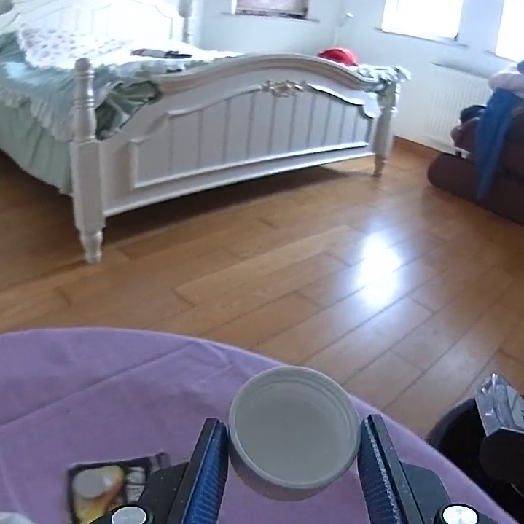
Tell me the distance from the viewpoint to the black snack wrapper. (Unit: cm) A rough figure will do. Don't use digits. Not visible? Then just say 'N/A'.
twenty-three centimetres
Planning a pinch grasp on the white round cap: how wide is it? (Unit: cm) A rough figure will do. Don't use digits. Not visible? Then just say 'N/A'.
four centimetres
